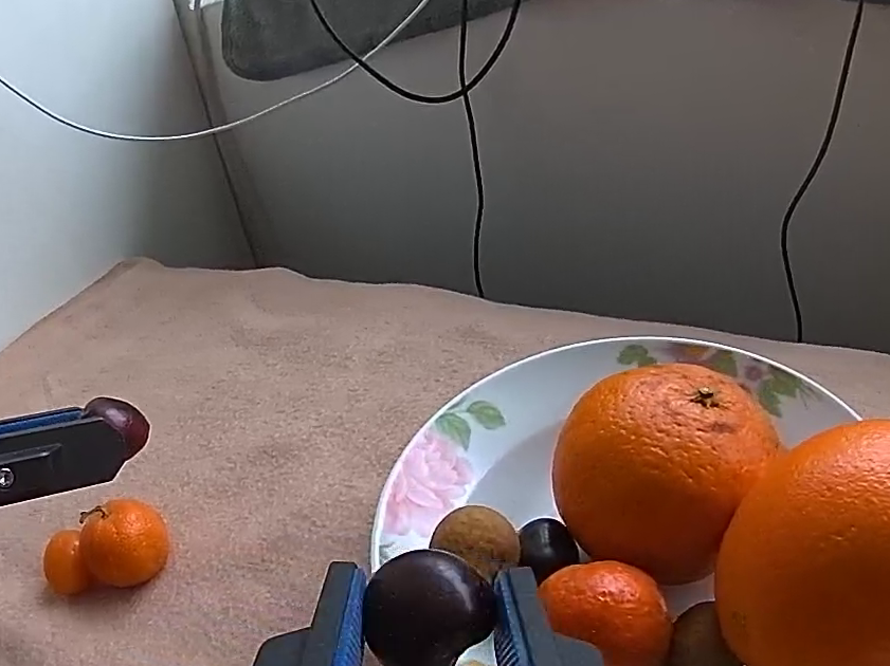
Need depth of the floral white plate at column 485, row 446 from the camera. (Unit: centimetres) 24.0 centimetres
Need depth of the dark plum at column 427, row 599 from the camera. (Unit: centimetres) 11.4 centimetres
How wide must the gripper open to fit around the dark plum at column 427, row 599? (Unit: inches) 1.0 inches
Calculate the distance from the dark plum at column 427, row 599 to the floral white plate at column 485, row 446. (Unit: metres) 0.130 metres
